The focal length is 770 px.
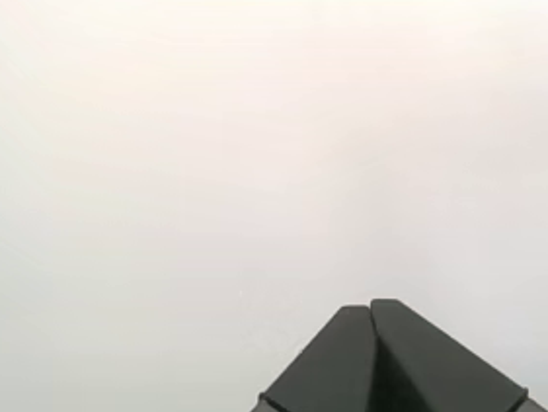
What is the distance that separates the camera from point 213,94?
0.87 m

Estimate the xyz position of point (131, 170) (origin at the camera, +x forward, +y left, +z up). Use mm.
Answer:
(890, 163, 41)

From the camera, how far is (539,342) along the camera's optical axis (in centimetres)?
95.8

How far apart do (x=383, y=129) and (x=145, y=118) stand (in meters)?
0.27

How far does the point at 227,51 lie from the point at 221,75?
0.03m

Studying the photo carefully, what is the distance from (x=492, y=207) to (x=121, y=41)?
47.2cm

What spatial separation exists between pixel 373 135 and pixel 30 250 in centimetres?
42.4

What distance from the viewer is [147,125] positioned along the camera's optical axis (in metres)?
0.88

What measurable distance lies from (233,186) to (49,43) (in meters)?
0.26

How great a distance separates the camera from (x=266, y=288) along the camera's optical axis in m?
0.93

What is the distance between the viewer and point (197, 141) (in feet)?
2.90

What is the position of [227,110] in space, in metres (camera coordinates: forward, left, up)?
(0.876, 0.053, 0.109)

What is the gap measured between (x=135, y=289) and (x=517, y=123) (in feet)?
1.61

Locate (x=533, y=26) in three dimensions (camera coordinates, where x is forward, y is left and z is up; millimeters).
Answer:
(860, -295, 204)

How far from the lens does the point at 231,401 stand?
37.85 inches

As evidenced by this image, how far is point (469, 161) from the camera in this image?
89.7cm

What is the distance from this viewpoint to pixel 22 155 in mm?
884

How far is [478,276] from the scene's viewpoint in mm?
933
